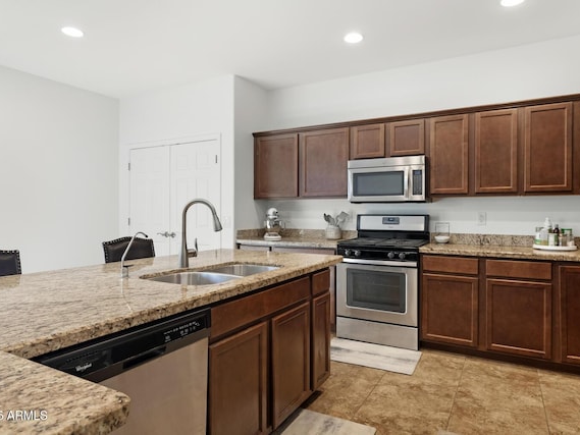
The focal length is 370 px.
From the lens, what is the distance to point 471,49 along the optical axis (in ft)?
11.3

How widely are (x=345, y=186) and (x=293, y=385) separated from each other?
228 cm

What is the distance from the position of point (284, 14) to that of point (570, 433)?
3293mm

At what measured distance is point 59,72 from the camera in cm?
413

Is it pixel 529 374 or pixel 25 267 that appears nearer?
pixel 529 374

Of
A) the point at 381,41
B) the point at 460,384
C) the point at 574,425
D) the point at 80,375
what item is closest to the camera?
the point at 80,375

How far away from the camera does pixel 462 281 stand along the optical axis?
10.1 feet

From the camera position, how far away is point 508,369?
113 inches

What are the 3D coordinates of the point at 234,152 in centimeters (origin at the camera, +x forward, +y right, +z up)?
(418, -61, 73)

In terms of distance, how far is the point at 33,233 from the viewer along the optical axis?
13.7 feet

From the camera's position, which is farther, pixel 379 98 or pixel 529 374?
pixel 379 98

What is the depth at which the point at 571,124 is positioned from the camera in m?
2.90

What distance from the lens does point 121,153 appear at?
16.8 feet

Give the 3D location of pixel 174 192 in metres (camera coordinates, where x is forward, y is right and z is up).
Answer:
(4.65, -1.42, 0.32)

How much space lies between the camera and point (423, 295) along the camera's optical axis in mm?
3238

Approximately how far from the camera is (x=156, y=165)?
4.81 meters

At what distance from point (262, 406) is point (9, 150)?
3.87 metres

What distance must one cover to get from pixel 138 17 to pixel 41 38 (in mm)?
1042

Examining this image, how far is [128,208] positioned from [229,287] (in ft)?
13.1

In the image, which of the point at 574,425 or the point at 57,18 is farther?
the point at 57,18

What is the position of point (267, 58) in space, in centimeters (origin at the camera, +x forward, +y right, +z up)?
(372, -22, 159)

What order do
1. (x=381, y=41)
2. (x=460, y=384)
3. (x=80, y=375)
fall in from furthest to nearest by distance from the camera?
(x=381, y=41) → (x=460, y=384) → (x=80, y=375)

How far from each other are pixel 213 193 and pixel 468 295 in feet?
9.33
